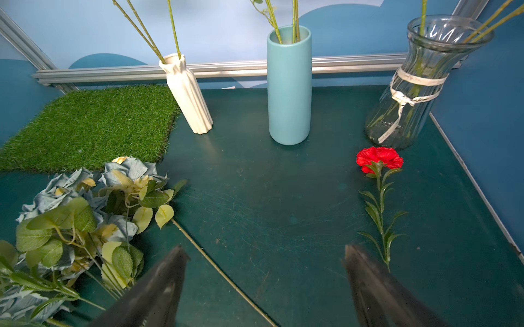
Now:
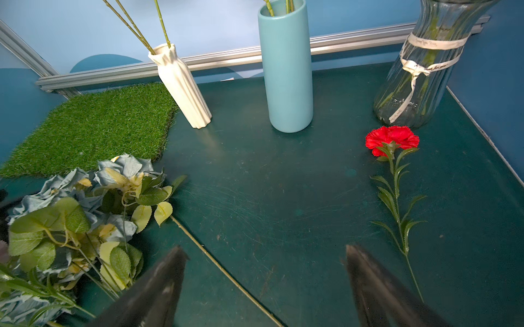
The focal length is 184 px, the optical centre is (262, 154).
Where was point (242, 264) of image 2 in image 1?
[240, 267]
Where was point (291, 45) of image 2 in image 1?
[295, 69]
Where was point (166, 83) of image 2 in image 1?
[173, 90]
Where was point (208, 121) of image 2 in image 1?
[209, 127]
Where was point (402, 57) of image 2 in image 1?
[391, 87]
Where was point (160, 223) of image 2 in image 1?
[161, 225]
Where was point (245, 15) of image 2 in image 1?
[251, 31]
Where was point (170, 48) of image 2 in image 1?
[180, 58]
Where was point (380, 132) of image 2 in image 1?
[369, 152]
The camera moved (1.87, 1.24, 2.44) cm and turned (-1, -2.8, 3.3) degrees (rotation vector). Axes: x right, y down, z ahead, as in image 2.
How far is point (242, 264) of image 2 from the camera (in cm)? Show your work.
In image 1: (240, 267)
Lens distortion: small, but non-square pixels can throw off triangulation
Depth by eye ≈ 28.3 cm
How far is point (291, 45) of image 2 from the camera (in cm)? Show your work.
In image 1: (295, 69)
Lens distortion: small, but non-square pixels can throw off triangulation
Depth by eye ≈ 27.7 cm
